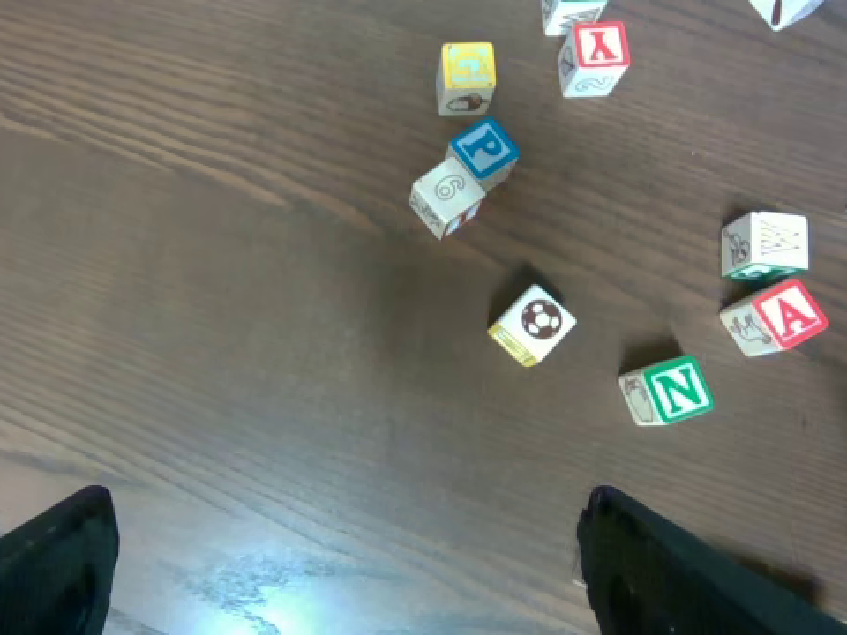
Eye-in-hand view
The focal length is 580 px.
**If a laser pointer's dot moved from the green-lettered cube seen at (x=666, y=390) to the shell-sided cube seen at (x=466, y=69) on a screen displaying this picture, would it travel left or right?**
left

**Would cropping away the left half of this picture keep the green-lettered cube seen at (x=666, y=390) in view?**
yes

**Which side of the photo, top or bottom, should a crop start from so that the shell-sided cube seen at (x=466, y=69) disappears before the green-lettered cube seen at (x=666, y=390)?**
top

